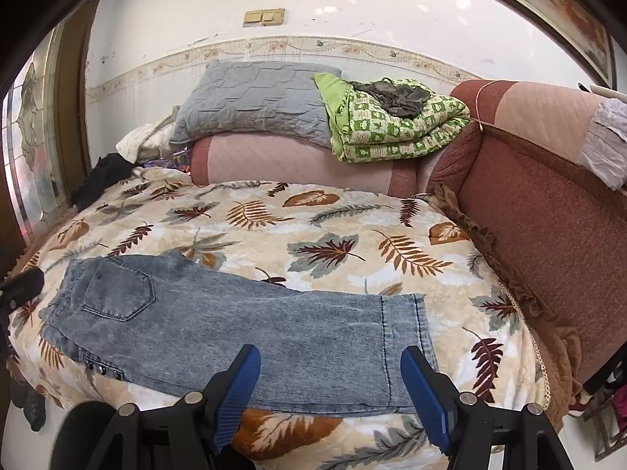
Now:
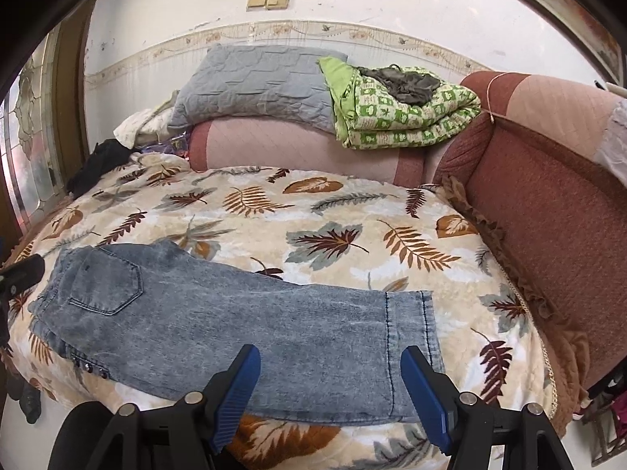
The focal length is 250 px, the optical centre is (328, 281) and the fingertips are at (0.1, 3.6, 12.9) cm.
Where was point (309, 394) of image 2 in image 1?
[314, 388]
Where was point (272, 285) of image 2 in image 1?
[276, 292]
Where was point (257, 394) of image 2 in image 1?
[265, 389]
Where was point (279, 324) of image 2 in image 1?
[284, 327]
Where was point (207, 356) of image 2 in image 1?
[218, 356]
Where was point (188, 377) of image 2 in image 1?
[201, 376]
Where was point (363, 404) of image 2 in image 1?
[362, 396]
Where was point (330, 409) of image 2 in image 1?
[332, 401]
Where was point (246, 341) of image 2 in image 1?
[253, 342]
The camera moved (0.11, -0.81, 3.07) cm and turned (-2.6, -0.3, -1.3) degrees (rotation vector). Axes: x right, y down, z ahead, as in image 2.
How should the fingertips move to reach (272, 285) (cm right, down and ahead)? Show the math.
In image 1: (276, 292)
Lens distortion: small
Corrected for the turn = (276, 292) rotated by (2.6, 0.3, 1.3) degrees = (277, 279)
Parallax in y = 279 - 285 = -6 px, too small to triangulate
Depth by eye ≈ 33.8 cm
Right of the camera = (x - centre x) · depth / focal length = (272 - 328) · 33.8 / 250 = -7.6 cm
Down from the camera = (y - centre y) · depth / focal length = (285 - 281) · 33.8 / 250 = 0.5 cm
Offset = (right, down, depth) - fingertips = (-7.6, 0.5, 33.8) - (0.1, 3.6, 12.9) = (-7.7, -3.1, 20.9) cm
Would closing now pinch that exact spot? no
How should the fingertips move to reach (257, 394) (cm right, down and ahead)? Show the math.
In image 1: (265, 389)
Lens distortion: too large to triangulate
Depth by eye ≈ 22.4 cm
Right of the camera ≈ -7.1 cm
Down from the camera ≈ 11.2 cm
Offset = (right, down, depth) - fingertips = (-7.1, 11.2, 22.4) - (0.1, 3.6, 12.9) = (-7.2, 7.6, 9.5) cm
Would closing now pinch that exact spot? no
